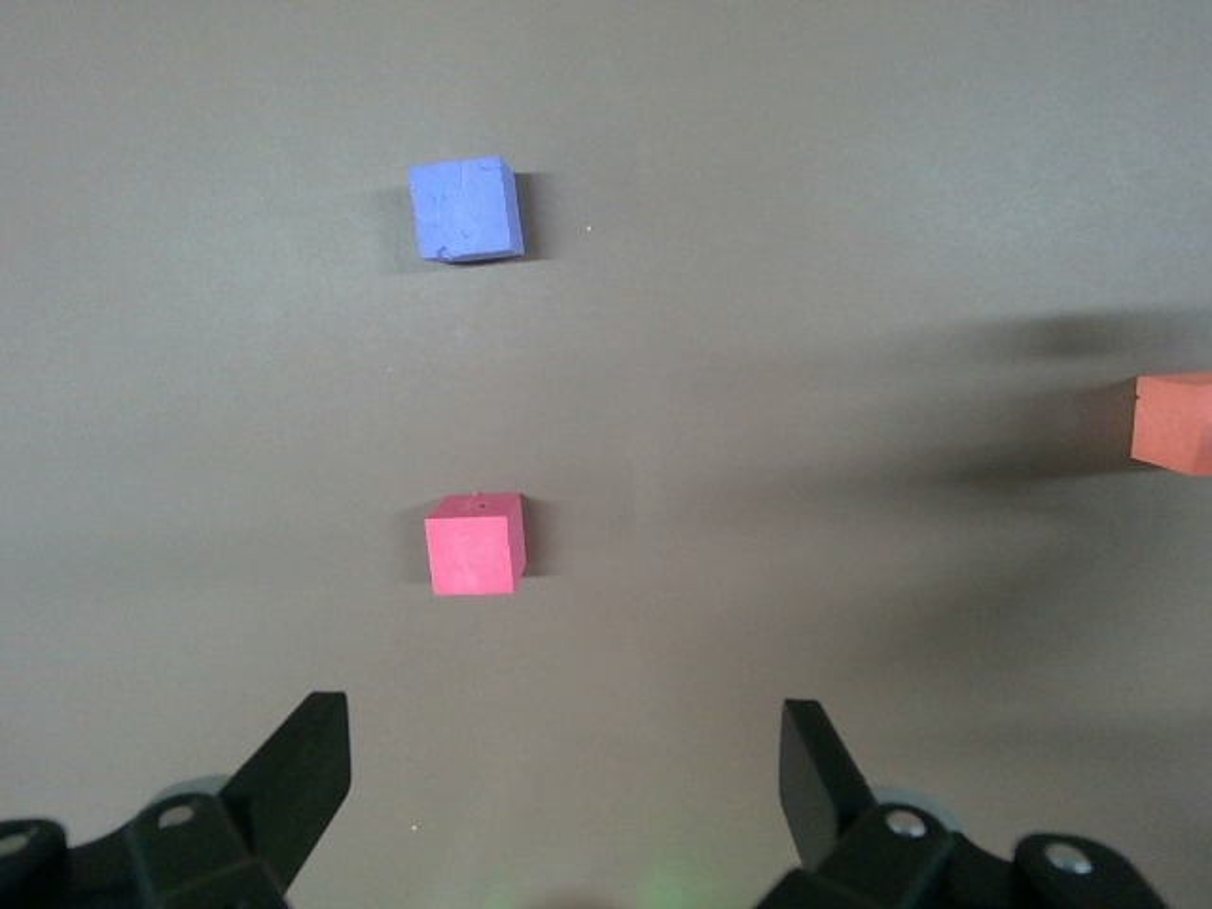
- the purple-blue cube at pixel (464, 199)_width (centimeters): 6.6
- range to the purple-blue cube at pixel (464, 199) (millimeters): 475
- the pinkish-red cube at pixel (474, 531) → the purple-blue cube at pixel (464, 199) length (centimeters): 22.5
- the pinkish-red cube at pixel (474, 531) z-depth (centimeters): 52.4
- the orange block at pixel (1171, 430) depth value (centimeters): 51.1
